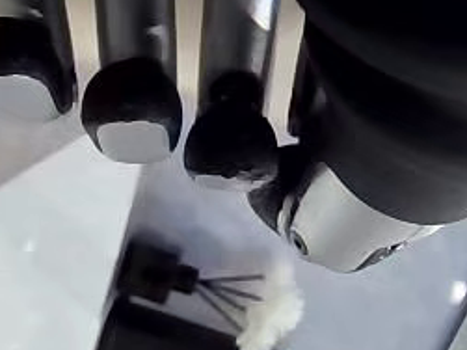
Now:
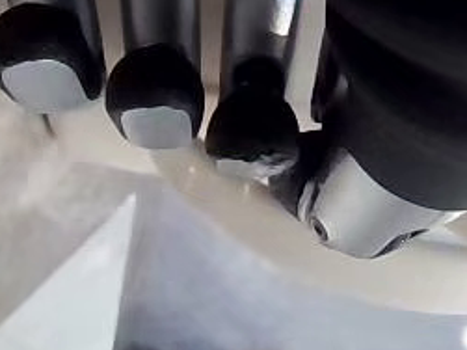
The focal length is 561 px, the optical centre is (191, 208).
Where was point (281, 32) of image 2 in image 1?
moved
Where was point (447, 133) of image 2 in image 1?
on the gripper
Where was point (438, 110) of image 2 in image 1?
on the gripper
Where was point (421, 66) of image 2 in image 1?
on the gripper
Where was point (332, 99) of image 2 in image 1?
on the gripper
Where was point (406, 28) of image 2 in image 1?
on the gripper
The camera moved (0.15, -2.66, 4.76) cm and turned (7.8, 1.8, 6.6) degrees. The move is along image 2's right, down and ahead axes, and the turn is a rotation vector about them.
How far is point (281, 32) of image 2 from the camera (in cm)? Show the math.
Match in image 1: it moved, so can't triangulate
Estimated depth ≈ 10.9 cm
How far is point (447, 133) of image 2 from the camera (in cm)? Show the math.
Match in image 1: it moves with the camera, so can't triangulate
Estimated depth ≈ 6.9 cm
